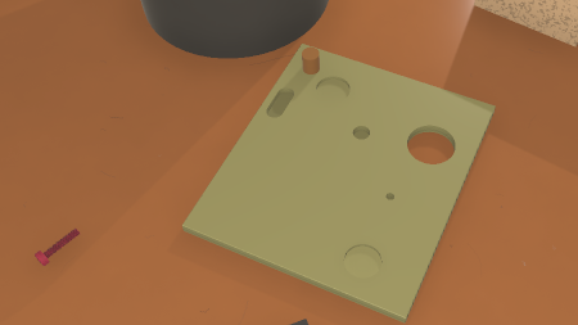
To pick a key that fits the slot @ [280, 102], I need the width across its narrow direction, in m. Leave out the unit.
0.014
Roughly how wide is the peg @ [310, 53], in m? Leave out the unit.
0.015
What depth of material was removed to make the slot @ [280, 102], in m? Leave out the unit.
0.006
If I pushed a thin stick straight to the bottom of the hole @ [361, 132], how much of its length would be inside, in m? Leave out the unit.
0.007
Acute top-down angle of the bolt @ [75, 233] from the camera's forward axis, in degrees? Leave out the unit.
50
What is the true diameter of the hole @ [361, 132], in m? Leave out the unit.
0.014
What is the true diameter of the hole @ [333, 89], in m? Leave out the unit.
0.029
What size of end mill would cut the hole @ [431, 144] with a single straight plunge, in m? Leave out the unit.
0.039
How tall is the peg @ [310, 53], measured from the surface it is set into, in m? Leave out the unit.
0.018
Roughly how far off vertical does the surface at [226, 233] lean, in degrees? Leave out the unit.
90
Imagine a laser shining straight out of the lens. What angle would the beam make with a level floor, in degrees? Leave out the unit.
55
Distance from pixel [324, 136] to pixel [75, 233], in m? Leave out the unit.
0.204
